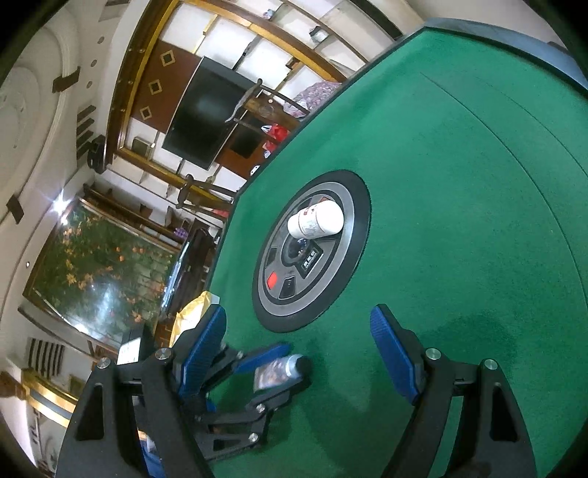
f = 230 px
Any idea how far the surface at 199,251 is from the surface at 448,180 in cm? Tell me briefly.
Close to 199 centimeters.
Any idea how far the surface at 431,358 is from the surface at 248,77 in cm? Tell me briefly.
Close to 235 centimeters.
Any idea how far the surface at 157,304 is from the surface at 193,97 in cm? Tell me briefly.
Close to 263 centimeters.
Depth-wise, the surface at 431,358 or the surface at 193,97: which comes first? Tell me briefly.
It's the surface at 431,358.
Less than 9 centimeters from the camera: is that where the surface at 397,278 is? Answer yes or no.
no
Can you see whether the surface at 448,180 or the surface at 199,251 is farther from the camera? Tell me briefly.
The surface at 199,251 is more distant.
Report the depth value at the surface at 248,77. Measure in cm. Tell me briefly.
I'd say 165 centimeters.
